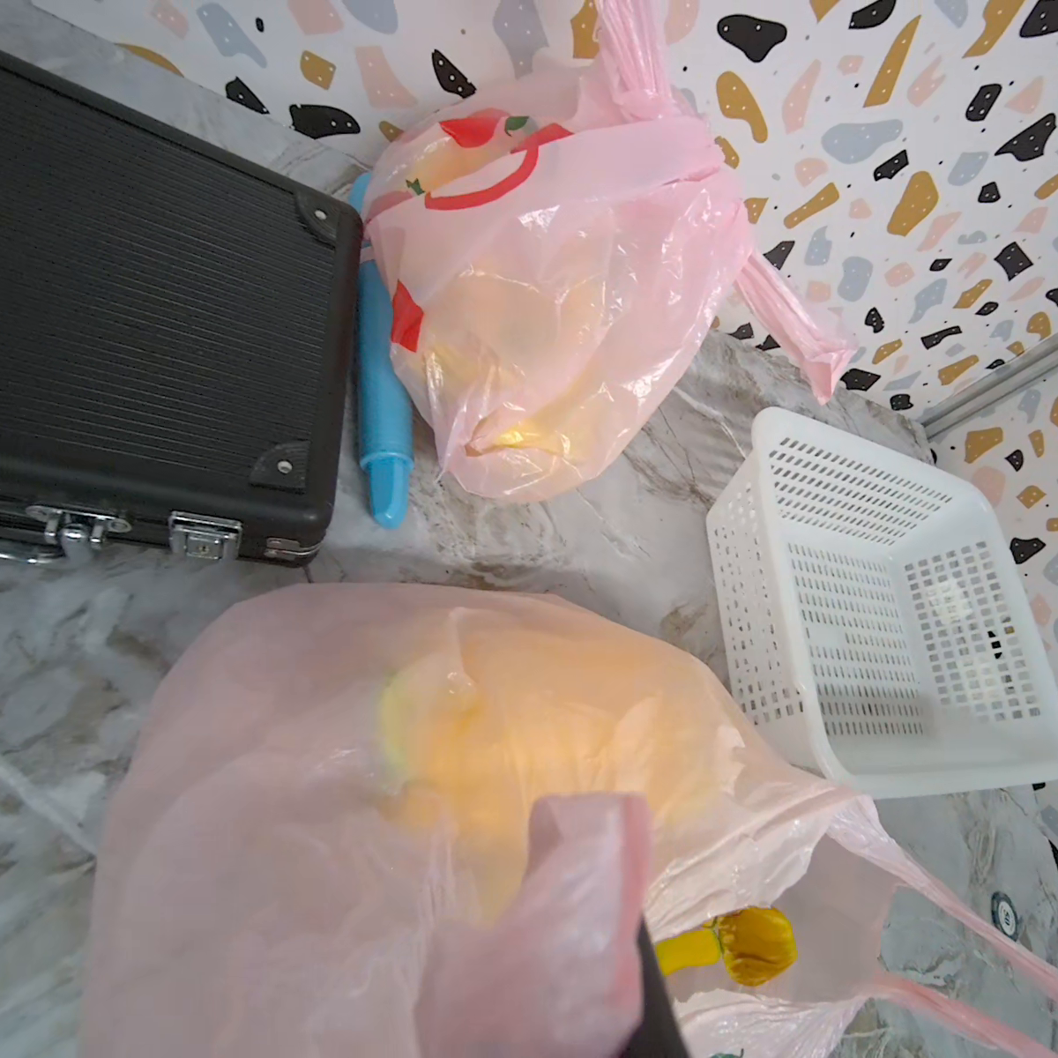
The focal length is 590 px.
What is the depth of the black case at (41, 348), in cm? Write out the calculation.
Actual span ≈ 21.4 cm
Opposite edges: (24, 556), (63, 81)
Apparent span = √((63 - 24)² + (556 - 81)²) = 477 px
Depth = focal length × actual span / apparent span = 590 × 21.4 / 477 = 26.5 cm
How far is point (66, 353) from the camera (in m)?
0.250
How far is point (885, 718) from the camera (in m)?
0.559
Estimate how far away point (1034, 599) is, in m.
0.734
